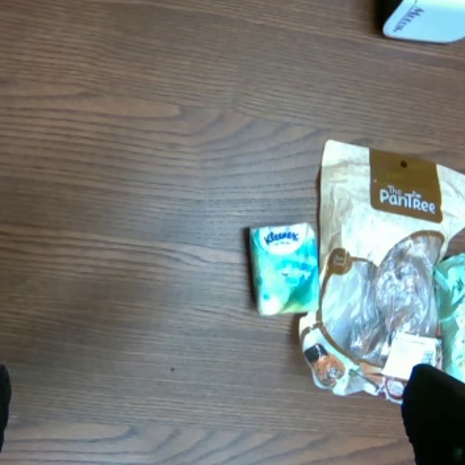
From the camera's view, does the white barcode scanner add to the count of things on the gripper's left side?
no

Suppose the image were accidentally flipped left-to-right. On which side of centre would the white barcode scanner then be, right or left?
left

